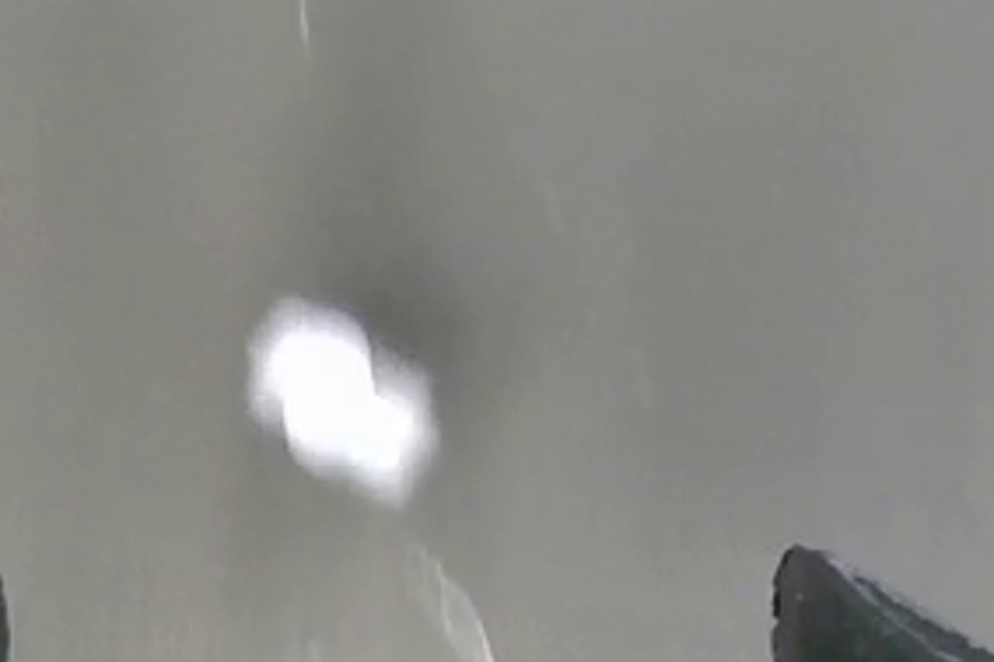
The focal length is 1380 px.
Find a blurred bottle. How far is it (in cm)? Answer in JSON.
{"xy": [341, 401], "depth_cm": 28.3}
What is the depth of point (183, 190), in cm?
28.4
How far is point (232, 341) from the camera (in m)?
0.283
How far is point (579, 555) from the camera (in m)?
0.282
